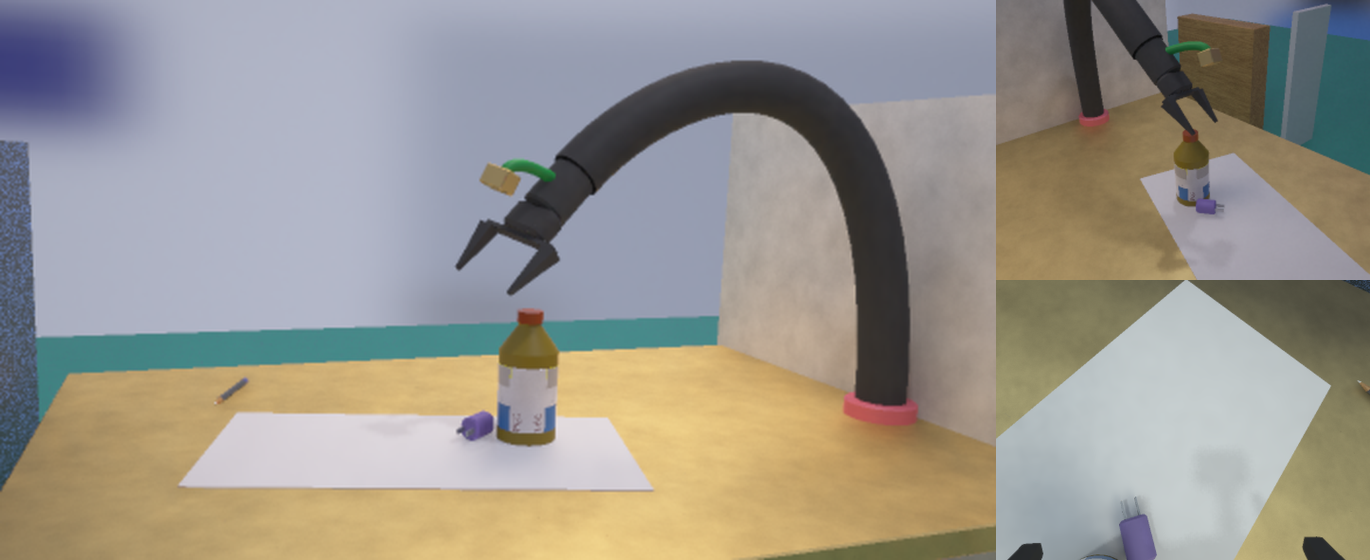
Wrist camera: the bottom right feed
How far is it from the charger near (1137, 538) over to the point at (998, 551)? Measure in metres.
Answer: It's about 0.113 metres.
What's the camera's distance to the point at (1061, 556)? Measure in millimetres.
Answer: I'd estimate 241 millimetres.
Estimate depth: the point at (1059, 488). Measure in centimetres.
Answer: Looks like 25.8 centimetres.
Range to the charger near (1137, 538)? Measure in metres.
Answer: Looks like 0.234 metres.
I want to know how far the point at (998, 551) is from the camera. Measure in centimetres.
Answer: It's roughly 23.2 centimetres from the lens.
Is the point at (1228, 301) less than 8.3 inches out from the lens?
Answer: No.
